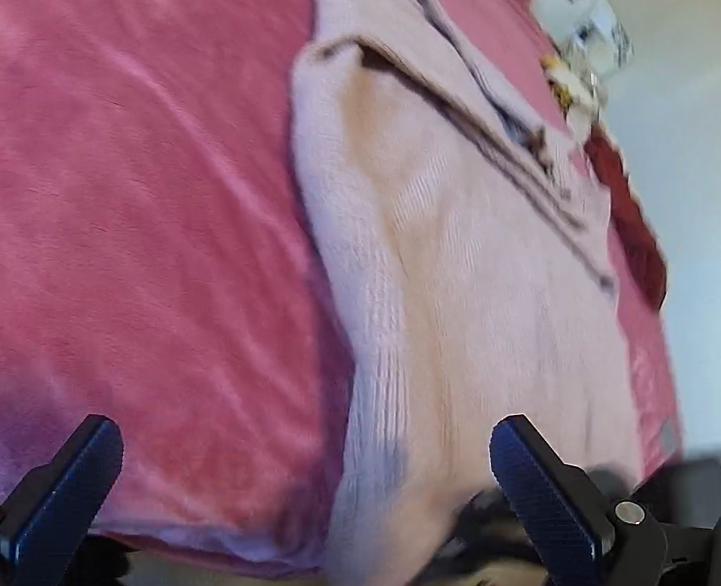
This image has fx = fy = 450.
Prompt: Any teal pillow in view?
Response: no

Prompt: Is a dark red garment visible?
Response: yes

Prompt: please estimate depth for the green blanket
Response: green blanket not visible

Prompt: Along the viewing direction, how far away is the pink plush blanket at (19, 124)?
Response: roughly 0.12 m

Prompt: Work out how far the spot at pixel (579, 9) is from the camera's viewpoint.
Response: roughly 1.63 m

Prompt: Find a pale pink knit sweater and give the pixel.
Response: (457, 247)

